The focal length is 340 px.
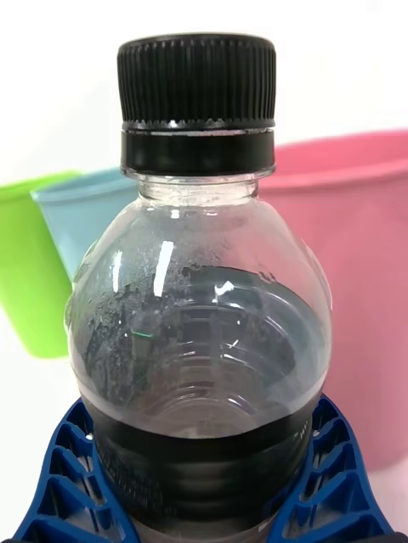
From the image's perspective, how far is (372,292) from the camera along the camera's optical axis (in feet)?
0.596

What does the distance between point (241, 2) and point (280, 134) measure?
11.6 centimetres

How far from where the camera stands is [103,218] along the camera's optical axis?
27.2 centimetres

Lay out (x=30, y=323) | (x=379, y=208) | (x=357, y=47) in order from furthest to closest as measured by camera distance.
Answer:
(x=30, y=323), (x=357, y=47), (x=379, y=208)

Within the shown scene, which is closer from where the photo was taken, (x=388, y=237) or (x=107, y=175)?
(x=388, y=237)

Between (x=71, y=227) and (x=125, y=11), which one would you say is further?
(x=125, y=11)

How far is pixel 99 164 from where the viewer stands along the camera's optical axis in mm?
461

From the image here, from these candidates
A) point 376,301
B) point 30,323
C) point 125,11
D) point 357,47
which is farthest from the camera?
point 30,323

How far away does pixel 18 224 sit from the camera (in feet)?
1.229

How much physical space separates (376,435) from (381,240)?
0.485 ft

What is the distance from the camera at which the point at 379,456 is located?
241 millimetres

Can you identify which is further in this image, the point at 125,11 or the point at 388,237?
the point at 125,11

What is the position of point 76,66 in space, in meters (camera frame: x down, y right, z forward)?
(-0.256, -0.152, 0.406)

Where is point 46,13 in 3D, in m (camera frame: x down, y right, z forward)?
(-0.312, -0.184, 0.395)

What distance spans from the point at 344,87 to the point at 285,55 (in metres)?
0.060

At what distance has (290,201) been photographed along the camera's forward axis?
16.5cm

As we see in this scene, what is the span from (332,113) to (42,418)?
0.433m

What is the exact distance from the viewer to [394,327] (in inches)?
7.63

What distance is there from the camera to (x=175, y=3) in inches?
12.48

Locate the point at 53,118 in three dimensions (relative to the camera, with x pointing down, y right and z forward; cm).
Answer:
(-22.0, -20.7, 46.7)

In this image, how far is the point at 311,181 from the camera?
15.8cm

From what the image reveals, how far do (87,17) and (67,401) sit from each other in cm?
44.0

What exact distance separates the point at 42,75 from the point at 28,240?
0.234 m
